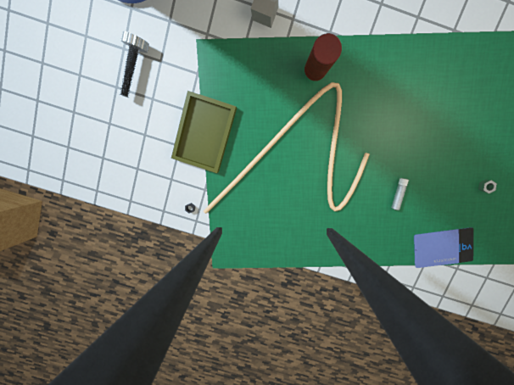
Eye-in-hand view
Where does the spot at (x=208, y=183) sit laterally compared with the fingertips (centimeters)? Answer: Left by 8.9 cm
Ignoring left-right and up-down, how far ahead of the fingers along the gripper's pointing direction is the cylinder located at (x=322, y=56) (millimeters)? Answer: Around 104 mm
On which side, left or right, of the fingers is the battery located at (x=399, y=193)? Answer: Right
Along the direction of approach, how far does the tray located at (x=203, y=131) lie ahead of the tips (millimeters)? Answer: Around 170 mm
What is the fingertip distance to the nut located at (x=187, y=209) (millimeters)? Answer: Around 212 mm
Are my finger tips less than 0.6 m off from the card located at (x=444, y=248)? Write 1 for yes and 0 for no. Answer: 1
